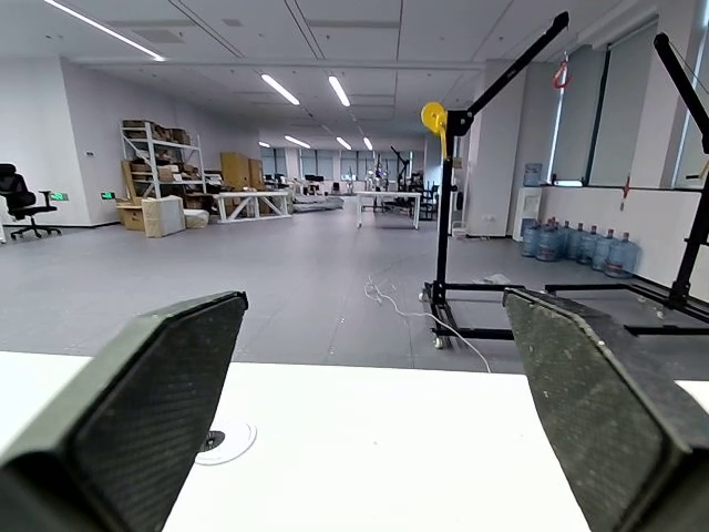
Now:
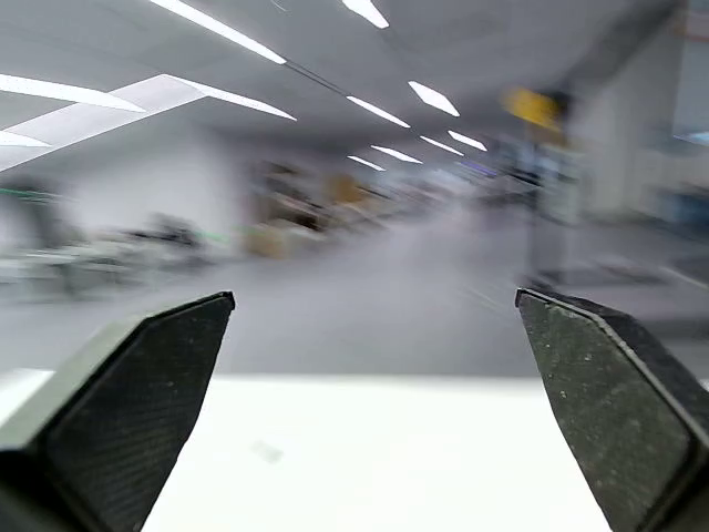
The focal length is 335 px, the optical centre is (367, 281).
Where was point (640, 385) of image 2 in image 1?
on the gripper
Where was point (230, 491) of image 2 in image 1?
hidden
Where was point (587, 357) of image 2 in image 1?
on the gripper
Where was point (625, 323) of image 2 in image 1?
on the gripper
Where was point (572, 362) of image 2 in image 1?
on the gripper
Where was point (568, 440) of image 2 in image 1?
on the gripper
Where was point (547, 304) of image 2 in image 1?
on the gripper
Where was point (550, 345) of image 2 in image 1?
on the gripper
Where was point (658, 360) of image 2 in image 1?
on the gripper
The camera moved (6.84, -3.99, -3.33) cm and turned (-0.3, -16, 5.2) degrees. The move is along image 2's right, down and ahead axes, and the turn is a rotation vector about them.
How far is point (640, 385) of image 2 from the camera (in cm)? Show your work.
Same point in image 1: it moves with the camera, so can't triangulate
Depth ≈ 5.6 cm
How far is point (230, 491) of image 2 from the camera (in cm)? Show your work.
Same point in image 1: hidden, so can't triangulate
Depth ≈ 33.3 cm
